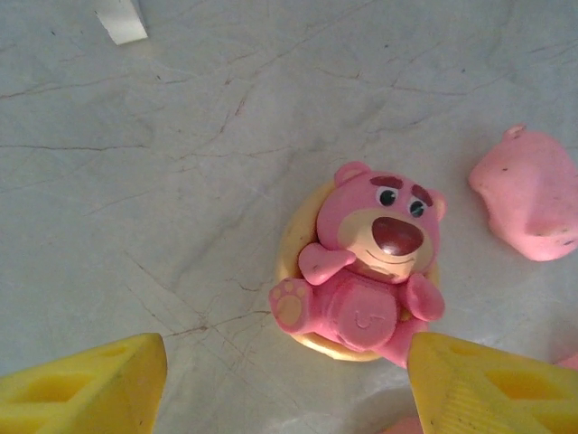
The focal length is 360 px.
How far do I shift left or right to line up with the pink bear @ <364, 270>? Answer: Best guess: 2.1cm to the right.
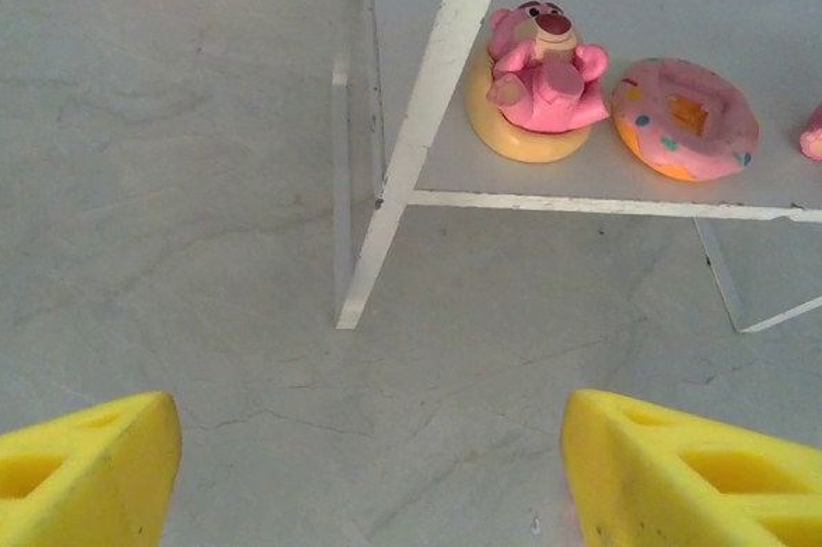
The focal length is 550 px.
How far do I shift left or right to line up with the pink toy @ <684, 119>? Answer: Best guess: 13.2cm to the right.
